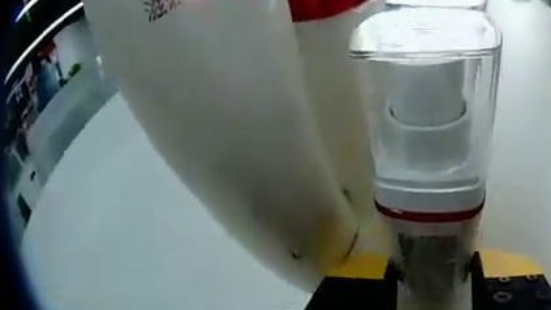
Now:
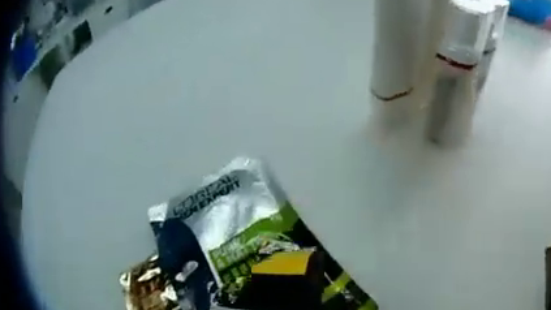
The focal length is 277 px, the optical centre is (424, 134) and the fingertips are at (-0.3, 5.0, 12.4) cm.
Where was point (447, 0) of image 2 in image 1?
[345, 44]
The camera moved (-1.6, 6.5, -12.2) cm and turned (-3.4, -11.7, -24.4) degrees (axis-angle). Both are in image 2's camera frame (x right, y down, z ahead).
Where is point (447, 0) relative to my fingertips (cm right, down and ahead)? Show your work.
Same point in image 1: (345, 44)
Lens distortion: too large to triangulate
Estimated depth ≈ 19.2 cm
Right of the camera ≈ 1.8 cm
Down from the camera ≈ -10.1 cm
Offset = (right, down, depth) − fingertips = (1.8, -10.1, 19.2) − (-0.3, 5.0, 12.4) = (2.1, -15.1, 6.8) cm
Is that point where the fingertips would close? no
